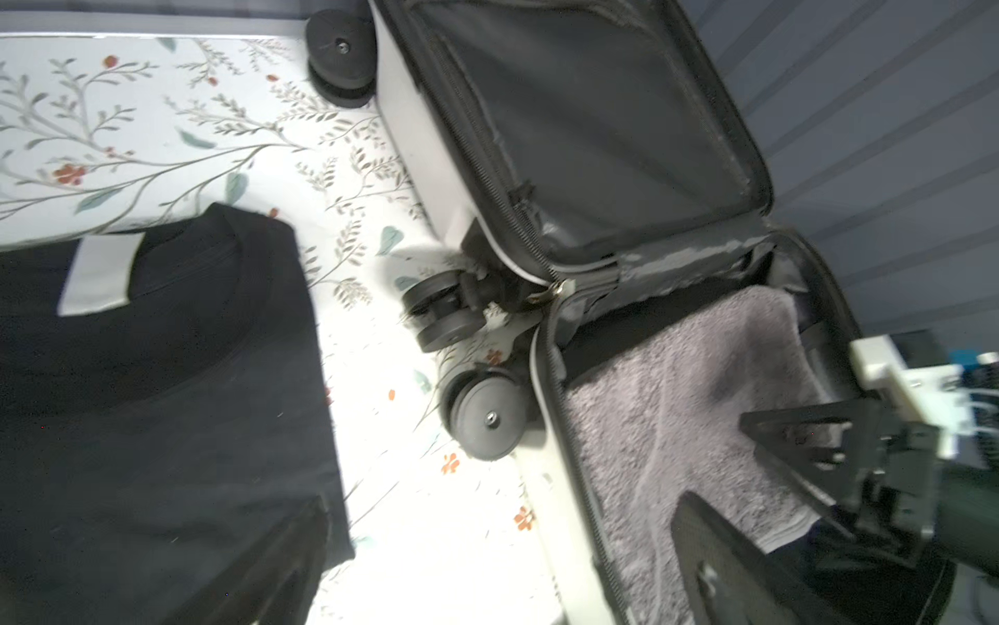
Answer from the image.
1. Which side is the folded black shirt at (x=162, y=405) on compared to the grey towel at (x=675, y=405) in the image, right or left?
left
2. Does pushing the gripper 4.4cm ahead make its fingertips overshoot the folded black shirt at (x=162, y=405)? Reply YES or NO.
NO.
